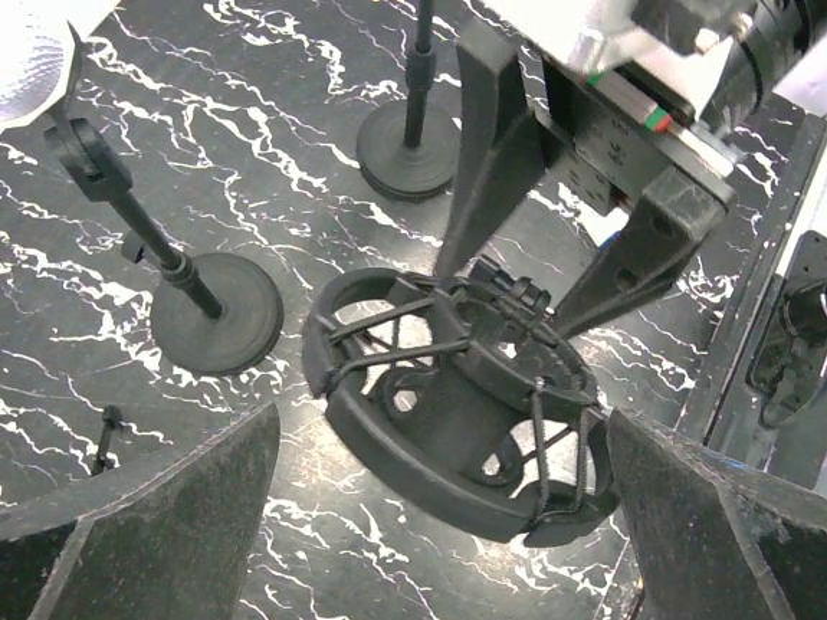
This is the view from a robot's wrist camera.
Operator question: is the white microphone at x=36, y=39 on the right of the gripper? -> no
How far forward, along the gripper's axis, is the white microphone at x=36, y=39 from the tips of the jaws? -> 6.6 cm in the pointing direction.
